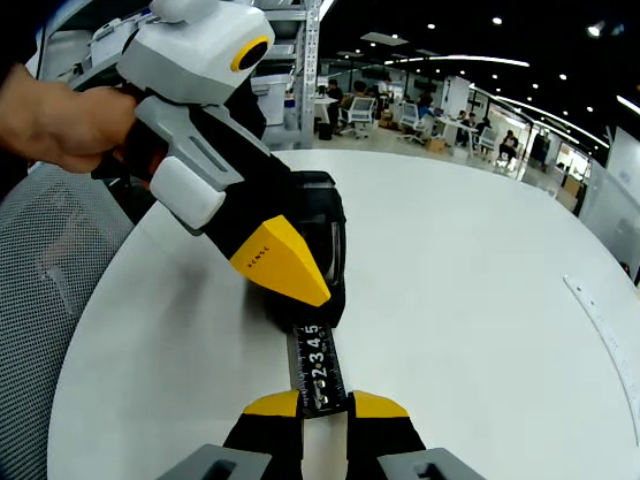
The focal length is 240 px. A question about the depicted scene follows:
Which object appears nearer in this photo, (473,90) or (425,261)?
(425,261)

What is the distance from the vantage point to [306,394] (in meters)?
0.098

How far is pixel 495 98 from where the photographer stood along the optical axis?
3.841m

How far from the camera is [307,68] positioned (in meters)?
0.818

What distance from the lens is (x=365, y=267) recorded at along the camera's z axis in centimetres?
21.2

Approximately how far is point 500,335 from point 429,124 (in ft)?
16.298

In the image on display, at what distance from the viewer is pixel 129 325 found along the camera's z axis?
148 mm

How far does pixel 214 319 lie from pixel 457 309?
0.192m

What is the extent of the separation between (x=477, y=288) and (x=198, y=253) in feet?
0.894

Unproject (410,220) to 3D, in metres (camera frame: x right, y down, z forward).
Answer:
(0.110, -0.026, 0.284)

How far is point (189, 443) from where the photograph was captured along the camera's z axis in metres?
0.085

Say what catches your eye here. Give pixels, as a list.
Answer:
- grey mesh chair [24,325]

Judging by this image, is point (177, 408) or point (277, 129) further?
point (277, 129)

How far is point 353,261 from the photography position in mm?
218

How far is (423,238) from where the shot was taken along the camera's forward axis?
252 millimetres

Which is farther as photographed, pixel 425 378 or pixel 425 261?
pixel 425 261

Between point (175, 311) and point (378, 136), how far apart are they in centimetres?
476.7

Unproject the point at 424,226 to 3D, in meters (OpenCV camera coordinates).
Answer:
(0.124, -0.019, 0.275)
